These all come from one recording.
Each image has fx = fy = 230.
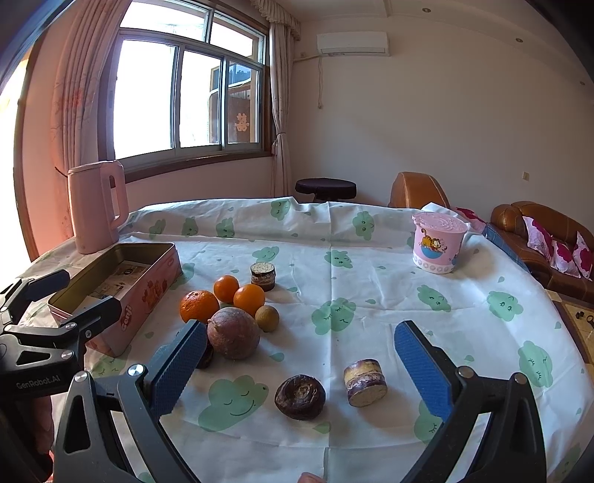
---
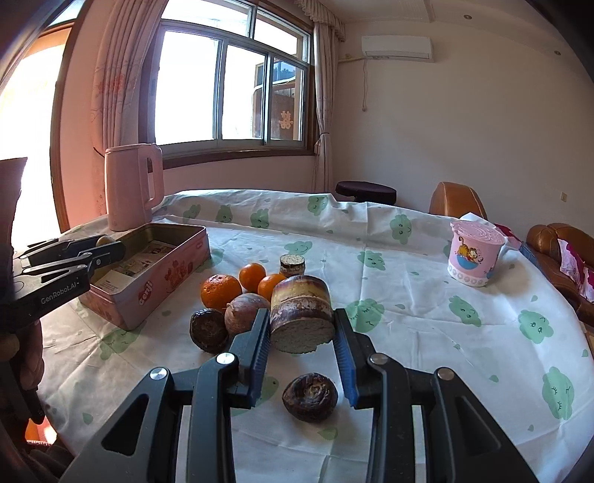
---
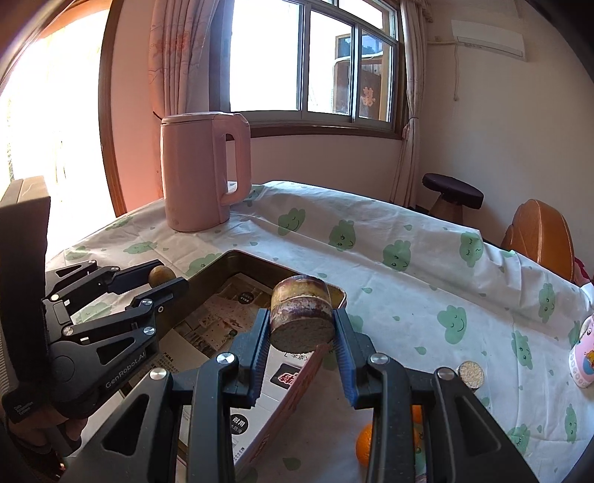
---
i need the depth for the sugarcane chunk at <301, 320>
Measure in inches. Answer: 3.8 inches
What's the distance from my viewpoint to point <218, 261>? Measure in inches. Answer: 9.8 inches
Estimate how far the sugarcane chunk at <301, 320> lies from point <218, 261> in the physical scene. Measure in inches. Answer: 7.1 inches
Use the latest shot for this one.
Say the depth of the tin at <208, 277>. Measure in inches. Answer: 9.6 inches
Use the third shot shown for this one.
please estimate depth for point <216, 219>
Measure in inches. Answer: 16.0 inches
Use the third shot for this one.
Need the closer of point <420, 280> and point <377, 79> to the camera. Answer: Point <420, 280>
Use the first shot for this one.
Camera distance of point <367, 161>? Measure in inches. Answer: 87.9 inches
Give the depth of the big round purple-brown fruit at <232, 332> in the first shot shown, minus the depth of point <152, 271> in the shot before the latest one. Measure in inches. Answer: -1.7 inches
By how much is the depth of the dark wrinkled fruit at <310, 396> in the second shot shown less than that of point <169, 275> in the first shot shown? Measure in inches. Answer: 6.4 inches
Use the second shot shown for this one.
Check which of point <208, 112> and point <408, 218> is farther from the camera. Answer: Point <208, 112>
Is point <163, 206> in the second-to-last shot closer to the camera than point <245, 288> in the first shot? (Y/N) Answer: N
